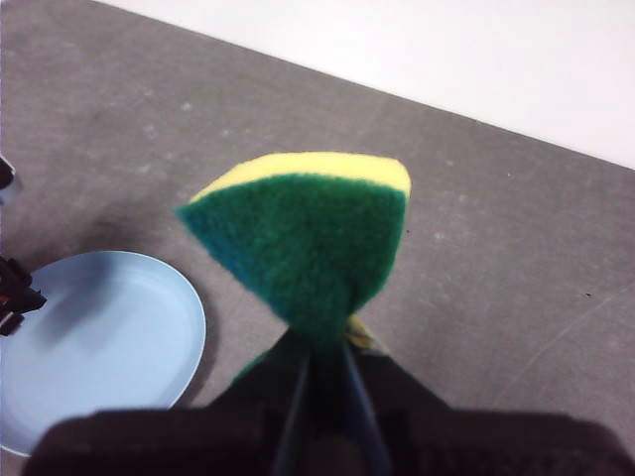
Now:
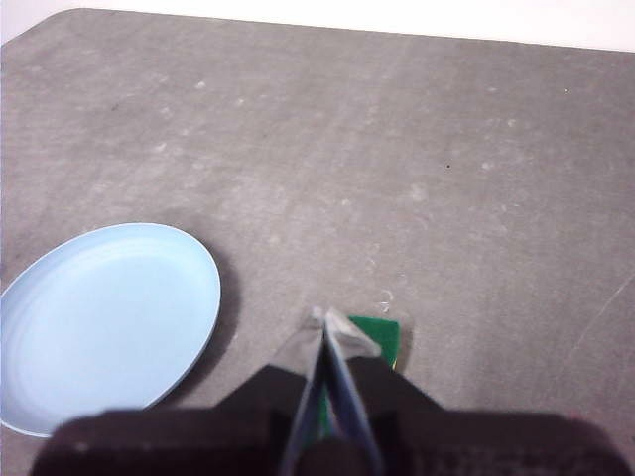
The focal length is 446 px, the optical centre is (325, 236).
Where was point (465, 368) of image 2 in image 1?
hidden
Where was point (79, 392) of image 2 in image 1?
[65, 415]
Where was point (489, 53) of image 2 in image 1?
[450, 125]
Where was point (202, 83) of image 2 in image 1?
[188, 106]
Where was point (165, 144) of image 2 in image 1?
[149, 166]
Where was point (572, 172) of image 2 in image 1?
[505, 253]
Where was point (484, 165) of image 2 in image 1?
[437, 235]
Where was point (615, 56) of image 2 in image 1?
[552, 148]
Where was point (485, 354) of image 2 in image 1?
hidden
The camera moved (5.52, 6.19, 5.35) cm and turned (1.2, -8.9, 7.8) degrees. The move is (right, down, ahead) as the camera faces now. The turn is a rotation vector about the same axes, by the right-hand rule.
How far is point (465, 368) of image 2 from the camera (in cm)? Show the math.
Same point in image 1: hidden, so can't triangulate
Depth ≈ 34.2 cm
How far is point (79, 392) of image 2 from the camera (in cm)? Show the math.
Same point in image 1: (65, 415)
Lens distortion: small
Corrected for the turn = (65, 415) rotated by (-1.2, 8.9, -7.8) degrees = (174, 440)
Shift in x = 174 - 79 = 95 px
Pixels from centre = 174 - 325 = -151 px
Depth = (focal length · move right - pixels from centre · move ahead) / shift = (446 · 5.52 - (-151) · 5.35) / 95 = (2461.92 - (-807.85)) / 95 = 3269.77 / 95 = 34.4 cm
